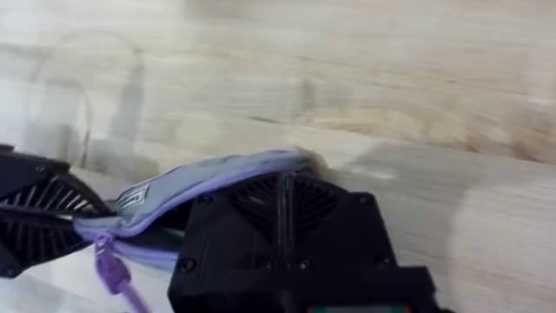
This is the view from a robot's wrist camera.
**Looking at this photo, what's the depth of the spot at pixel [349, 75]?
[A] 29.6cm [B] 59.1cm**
A

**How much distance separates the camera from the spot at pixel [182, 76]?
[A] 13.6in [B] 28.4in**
A

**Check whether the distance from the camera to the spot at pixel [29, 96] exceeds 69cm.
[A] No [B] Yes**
A

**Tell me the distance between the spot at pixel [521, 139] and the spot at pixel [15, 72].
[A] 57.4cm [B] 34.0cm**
A

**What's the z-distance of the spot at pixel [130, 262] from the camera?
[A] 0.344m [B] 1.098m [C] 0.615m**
A

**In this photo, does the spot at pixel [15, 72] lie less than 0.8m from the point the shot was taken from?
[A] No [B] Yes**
B

